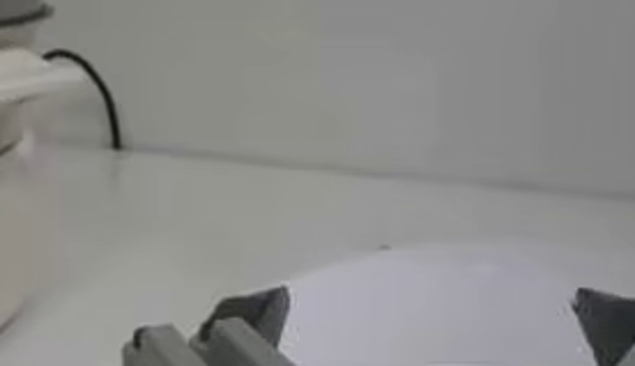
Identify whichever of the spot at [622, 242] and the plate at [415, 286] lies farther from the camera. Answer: The spot at [622, 242].
